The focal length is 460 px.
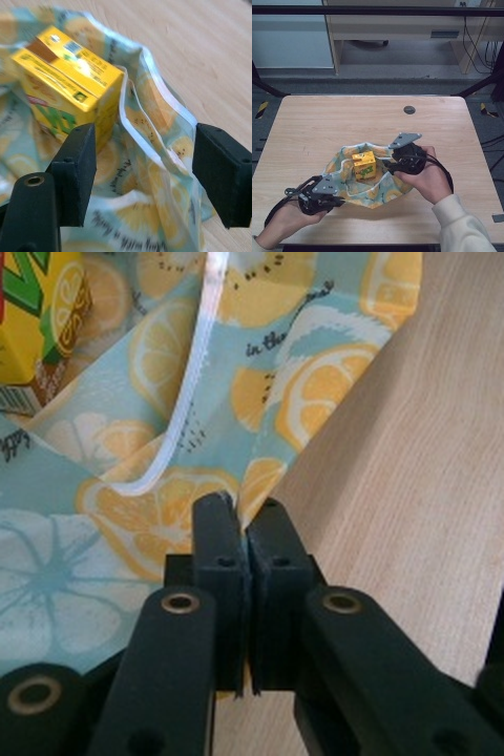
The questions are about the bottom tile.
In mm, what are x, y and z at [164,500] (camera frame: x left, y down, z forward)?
(26, -1, 133)

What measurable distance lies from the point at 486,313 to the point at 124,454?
0.584 ft

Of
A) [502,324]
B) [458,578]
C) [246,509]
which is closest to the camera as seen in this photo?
[246,509]

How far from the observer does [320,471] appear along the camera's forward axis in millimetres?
186

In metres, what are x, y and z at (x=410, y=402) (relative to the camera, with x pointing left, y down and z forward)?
(-0.066, -0.043, 0.203)

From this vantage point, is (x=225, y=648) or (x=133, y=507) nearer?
(x=225, y=648)

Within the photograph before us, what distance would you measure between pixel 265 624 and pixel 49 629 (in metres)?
0.048

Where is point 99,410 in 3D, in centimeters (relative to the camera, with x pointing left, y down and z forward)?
(5.7, -3.5, 16.3)

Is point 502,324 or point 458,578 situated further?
point 502,324

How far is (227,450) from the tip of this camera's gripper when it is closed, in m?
0.023

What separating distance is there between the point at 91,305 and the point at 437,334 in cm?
15.6

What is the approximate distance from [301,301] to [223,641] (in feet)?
0.322

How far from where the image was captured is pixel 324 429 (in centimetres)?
19.3

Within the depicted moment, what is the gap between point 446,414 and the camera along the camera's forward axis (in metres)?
0.203

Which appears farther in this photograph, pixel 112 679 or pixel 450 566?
pixel 450 566

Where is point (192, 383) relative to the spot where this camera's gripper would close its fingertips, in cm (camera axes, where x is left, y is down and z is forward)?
(1.1, -4.4, 2.1)

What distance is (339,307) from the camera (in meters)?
0.118

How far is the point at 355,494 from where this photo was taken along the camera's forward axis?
0.185 meters

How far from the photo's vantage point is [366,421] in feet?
0.646

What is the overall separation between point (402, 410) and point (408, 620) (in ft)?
0.283

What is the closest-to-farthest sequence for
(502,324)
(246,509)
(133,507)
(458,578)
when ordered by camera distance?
(246,509)
(133,507)
(458,578)
(502,324)

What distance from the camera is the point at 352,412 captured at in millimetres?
197

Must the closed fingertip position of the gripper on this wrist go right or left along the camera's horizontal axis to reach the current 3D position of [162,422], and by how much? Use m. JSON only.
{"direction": "left", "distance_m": 0.027}

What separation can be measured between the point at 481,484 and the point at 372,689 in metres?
0.160

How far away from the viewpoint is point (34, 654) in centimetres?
9.1

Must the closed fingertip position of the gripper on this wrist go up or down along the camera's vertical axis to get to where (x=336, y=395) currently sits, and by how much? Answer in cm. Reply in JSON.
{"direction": "up", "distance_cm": 3.1}

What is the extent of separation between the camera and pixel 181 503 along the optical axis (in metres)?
0.129
